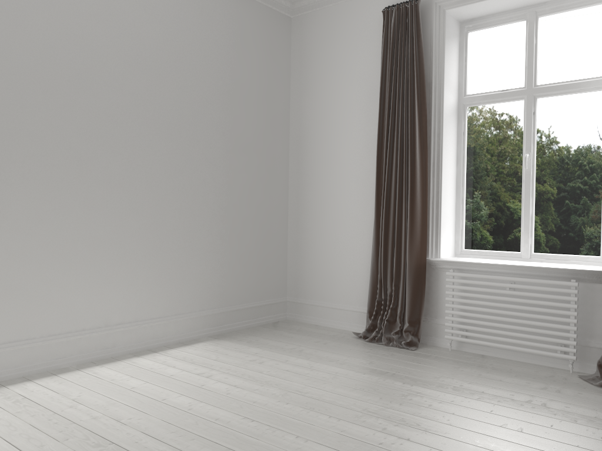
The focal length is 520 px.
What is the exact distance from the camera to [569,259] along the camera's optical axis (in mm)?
3776

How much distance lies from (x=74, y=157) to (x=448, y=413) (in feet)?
8.86

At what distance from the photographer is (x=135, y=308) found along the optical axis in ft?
12.2

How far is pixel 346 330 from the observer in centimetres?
454

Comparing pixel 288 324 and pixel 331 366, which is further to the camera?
pixel 288 324

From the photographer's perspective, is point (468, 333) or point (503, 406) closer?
point (503, 406)

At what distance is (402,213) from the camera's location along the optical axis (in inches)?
162

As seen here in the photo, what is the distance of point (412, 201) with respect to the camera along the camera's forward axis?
4037 mm

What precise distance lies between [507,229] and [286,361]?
2001 millimetres

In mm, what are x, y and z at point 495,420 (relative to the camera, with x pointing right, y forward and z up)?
(957, 2560, -957)

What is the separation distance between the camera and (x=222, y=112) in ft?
14.2

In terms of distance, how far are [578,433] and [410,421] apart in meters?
0.77

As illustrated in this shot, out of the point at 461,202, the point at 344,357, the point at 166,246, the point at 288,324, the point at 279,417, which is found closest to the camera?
the point at 279,417

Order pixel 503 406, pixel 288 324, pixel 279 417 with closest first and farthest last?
1. pixel 279 417
2. pixel 503 406
3. pixel 288 324

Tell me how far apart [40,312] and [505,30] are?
3906mm

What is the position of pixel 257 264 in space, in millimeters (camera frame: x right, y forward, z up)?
(-390, 4701, -352)

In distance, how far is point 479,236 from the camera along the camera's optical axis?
4.21 meters

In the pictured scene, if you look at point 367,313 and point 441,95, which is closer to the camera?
point 441,95

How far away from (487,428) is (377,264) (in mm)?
1942

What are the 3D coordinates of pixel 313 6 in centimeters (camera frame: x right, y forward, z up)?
(11, 480, 202)

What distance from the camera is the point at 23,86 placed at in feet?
10.2

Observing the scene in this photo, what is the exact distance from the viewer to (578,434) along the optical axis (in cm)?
240

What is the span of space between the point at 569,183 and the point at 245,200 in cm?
256
